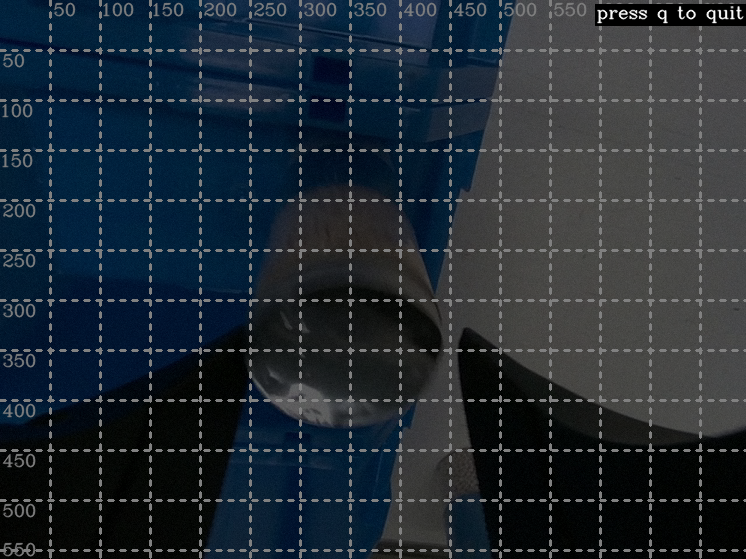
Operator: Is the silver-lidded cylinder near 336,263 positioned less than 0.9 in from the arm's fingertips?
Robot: No.
